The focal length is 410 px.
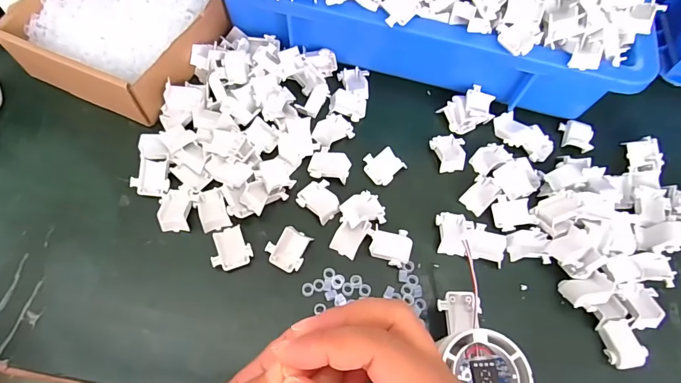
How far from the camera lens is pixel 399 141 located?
371 mm

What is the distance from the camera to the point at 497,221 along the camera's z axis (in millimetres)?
338

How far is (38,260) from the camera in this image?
303 millimetres

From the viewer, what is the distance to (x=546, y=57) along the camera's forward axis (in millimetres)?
319

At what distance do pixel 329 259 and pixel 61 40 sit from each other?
0.287 m

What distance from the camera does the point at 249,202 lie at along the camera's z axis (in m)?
0.324

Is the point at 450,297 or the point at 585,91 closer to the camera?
the point at 450,297

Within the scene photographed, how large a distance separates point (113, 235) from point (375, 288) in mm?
204

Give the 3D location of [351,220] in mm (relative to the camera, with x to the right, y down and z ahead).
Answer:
(8, 23, 324)

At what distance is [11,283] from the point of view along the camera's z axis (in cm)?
29.4

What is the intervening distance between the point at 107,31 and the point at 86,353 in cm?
25.9

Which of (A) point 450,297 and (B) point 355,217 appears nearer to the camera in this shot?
(A) point 450,297

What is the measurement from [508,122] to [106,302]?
1.167ft

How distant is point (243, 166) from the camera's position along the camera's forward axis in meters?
0.333

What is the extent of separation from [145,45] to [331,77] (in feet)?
0.537

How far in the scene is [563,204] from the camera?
32.9 cm

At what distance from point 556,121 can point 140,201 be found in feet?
1.225

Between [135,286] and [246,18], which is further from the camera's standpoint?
[246,18]

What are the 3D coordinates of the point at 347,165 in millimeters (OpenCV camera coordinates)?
(6, -22, 354)

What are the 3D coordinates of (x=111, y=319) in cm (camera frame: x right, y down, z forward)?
(-15.9, 8.9, 28.7)

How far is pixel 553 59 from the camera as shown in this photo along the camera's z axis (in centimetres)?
31.5
